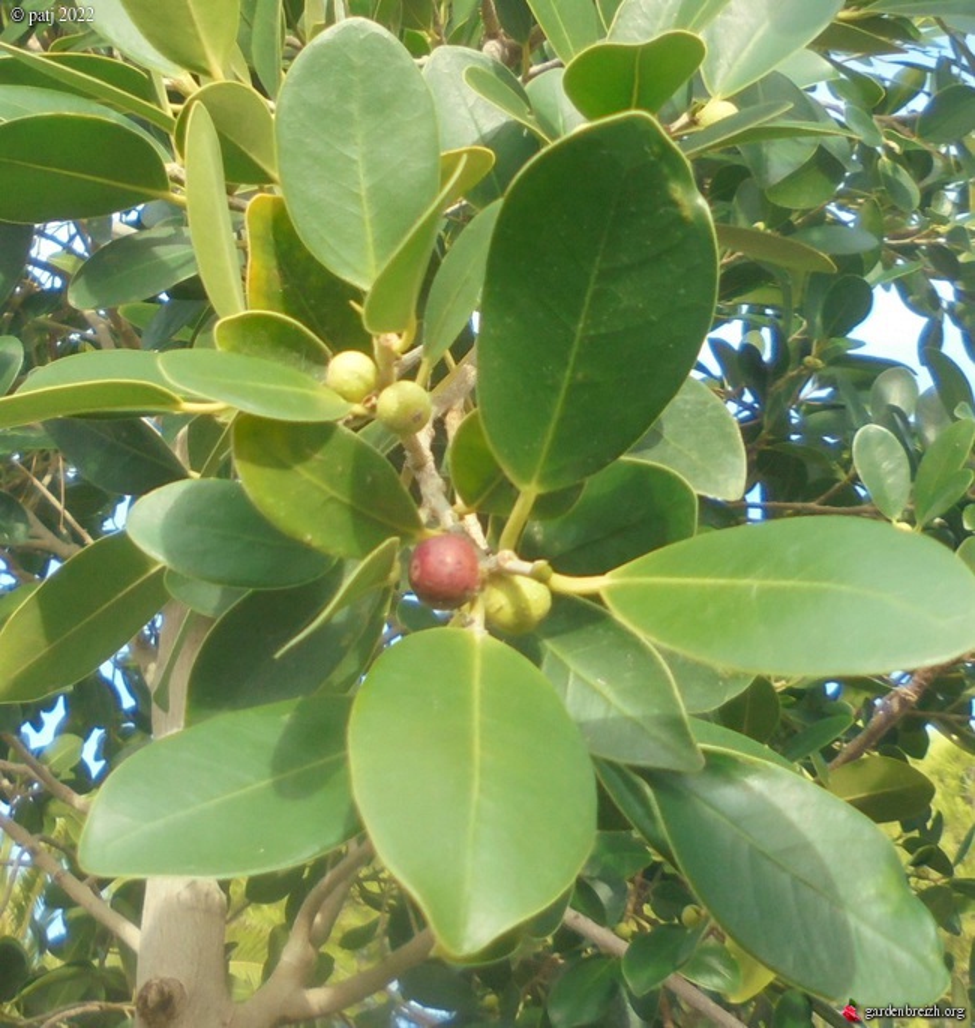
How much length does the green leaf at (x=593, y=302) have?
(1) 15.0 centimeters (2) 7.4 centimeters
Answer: (2)
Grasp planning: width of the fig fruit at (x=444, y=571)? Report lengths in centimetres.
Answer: 1.4 centimeters.
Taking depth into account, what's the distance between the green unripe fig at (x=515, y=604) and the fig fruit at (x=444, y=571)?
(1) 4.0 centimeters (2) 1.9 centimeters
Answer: (2)
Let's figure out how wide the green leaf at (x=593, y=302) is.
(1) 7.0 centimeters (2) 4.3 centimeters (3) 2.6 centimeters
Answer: (2)
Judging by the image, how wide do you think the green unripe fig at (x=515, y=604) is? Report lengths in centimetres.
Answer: 1.4 centimeters.
